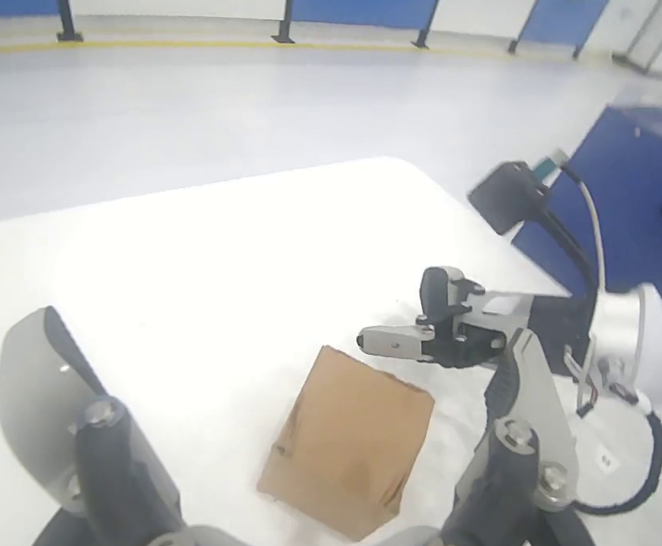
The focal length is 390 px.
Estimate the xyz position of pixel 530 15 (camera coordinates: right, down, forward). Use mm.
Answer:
(2088, -2688, 4187)

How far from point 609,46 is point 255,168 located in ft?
18.827

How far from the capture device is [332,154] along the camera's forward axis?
2110 millimetres

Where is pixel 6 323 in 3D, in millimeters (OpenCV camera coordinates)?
(-270, 40, 299)

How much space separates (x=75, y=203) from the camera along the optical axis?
1433 millimetres

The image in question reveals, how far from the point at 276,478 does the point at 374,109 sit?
2.688 metres

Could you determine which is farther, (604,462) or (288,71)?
(288,71)

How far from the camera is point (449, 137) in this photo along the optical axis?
2.579 meters

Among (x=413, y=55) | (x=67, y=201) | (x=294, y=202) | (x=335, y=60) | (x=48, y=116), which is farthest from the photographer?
(x=413, y=55)

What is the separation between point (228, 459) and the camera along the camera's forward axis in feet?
0.867

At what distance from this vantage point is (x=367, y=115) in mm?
2529

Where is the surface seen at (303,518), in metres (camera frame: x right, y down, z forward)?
(-0.018, 0.169, 0.247)

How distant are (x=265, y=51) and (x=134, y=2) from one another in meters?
0.895

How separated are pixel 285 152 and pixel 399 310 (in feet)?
5.769

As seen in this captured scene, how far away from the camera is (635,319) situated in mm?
227

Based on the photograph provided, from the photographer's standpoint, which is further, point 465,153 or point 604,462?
point 465,153

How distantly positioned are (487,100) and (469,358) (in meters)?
3.492

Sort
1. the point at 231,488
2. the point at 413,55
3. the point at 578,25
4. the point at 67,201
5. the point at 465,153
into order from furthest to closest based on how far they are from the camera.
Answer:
the point at 578,25 > the point at 413,55 > the point at 465,153 > the point at 67,201 > the point at 231,488

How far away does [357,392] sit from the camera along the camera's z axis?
0.744 feet

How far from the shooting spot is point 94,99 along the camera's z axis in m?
1.981

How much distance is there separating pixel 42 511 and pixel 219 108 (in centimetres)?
227.5

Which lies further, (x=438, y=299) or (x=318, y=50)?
(x=318, y=50)

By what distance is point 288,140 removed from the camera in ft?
6.926
